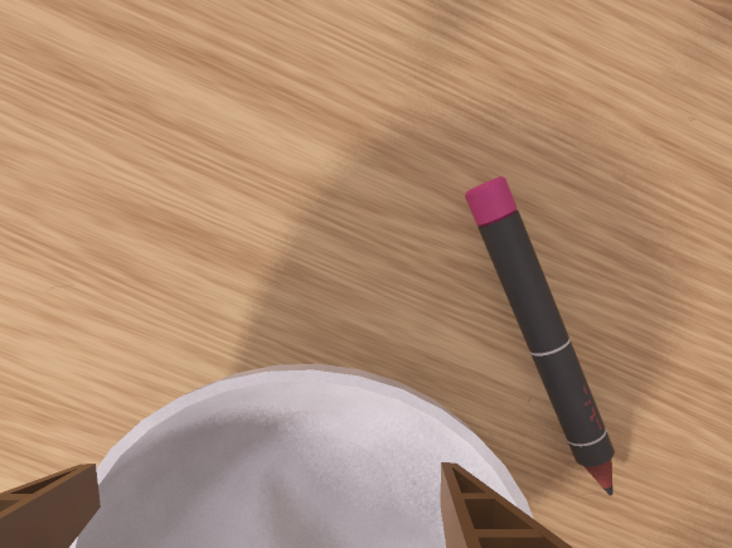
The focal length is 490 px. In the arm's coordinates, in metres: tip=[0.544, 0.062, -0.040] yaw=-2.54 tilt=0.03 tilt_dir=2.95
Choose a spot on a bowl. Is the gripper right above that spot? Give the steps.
Bowl: at (280, 495)
Going straight down, the gripper lands at: (304, 390)
Error right in the picture ≈ -0.013 m
Error up in the picture ≈ -0.046 m
Picture right, in the arm's axes = (cos(yaw), sin(yaw)) = (cos(-2.54), sin(-2.54)) = (-0.824, -0.566)
Picture up, in the arm's axes = (-sin(yaw), cos(yaw)) = (0.566, -0.824)
Move = error right × picture right + error up × picture up = -0.013 × (-0.824, -0.566) + (-0.046) × (0.566, -0.824) = (-0.015, 0.045) m
New position = tip + move = (0.544, 0.062) + (-0.015, 0.045) = (0.529, 0.107) m
Length of the move = √((-0.015)² + 0.045²) = 0.047 m
Lined up (within 0.02 m)? 0.047 ≥ 0.02, so no
